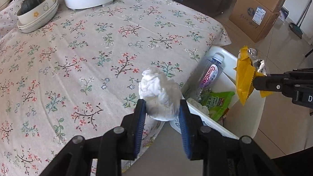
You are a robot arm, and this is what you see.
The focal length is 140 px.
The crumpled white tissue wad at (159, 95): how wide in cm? 3.8 centimetres
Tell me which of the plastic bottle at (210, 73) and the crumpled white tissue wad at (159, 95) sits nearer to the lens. the crumpled white tissue wad
